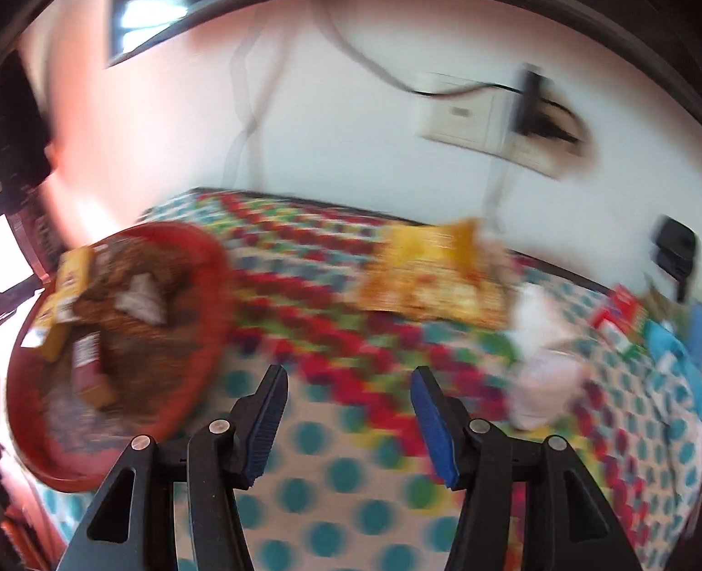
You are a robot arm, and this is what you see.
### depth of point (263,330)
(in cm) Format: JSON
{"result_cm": 23.0}

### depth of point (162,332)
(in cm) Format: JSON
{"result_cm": 20.5}

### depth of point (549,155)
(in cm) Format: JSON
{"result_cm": 24.6}

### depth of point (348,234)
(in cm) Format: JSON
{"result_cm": 34.0}

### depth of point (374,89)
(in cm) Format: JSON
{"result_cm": 28.2}

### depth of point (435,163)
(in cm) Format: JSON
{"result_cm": 32.0}

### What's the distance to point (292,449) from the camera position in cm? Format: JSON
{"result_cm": 15.9}

